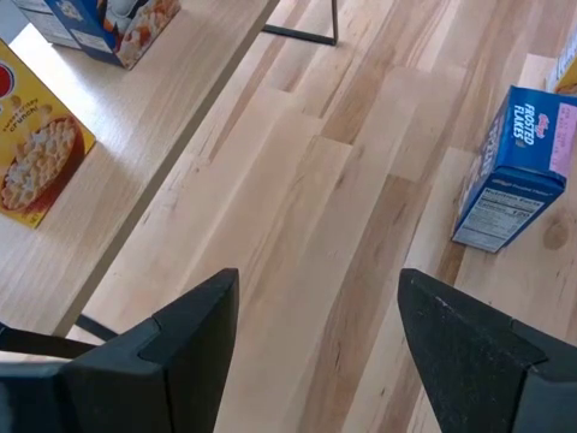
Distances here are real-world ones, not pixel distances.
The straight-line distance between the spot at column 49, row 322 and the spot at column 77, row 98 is 16.3 centimeters.
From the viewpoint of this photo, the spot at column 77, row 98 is 28.2 centimeters away.
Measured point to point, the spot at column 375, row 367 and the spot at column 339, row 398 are 3.8 centimeters apart.
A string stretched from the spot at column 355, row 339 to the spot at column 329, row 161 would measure 17.7 centimeters.
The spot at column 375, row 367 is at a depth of 31.3 centimeters.
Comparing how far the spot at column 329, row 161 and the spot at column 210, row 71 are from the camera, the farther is the spot at column 329, row 161.
